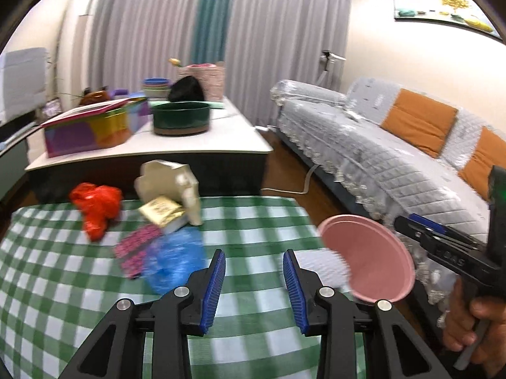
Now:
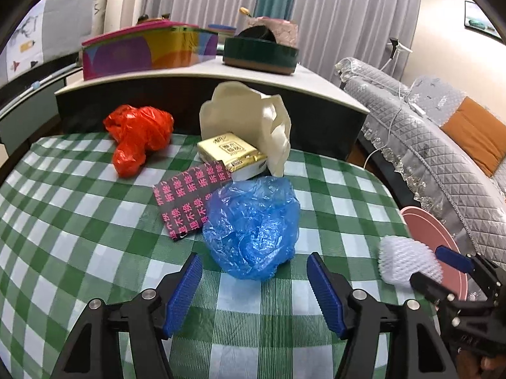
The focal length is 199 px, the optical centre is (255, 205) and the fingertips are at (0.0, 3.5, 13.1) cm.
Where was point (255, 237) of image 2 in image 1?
[175, 271]
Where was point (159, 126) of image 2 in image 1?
[111, 200]
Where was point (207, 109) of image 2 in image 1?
[141, 183]
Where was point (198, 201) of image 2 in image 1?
[143, 252]
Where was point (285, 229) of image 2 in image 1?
[192, 264]
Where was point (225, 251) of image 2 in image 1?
[159, 282]
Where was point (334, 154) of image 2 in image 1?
[249, 192]
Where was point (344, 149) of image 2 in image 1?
[257, 185]
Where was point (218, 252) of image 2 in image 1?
[155, 283]
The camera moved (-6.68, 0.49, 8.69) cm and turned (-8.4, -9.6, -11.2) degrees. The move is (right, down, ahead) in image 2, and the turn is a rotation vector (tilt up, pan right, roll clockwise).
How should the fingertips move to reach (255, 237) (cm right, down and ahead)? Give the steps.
Match in image 1: (175, 271)
Lens distortion: too large to triangulate
Estimated depth ≈ 13.4 cm
Right of the camera = (x − centre x) × depth / focal length = (255 − 255) × 13.4 / 199 = 0.0 cm
Down from the camera = (y − centre y) × depth / focal length = (237 − 205) × 13.4 / 199 = 2.2 cm
From the fingertips = (right, down, depth) − fingertips = (0.0, 2.2, 13.4) − (0.0, 3.5, 13.1) = (0.0, -1.3, 0.3) cm
Between the fingers? maybe
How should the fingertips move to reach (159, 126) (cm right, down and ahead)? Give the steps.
Match in image 1: (111, 200)
Lens distortion: too large to triangulate
Estimated depth ≈ 20.0 cm
Right of the camera ≈ -11.2 cm
Down from the camera ≈ -9.2 cm
From the fingertips = (right, down, depth) − fingertips = (-11.2, -9.2, 20.0) − (0.0, 3.5, 13.1) = (-11.2, -12.7, 6.9) cm
Between the fingers? no
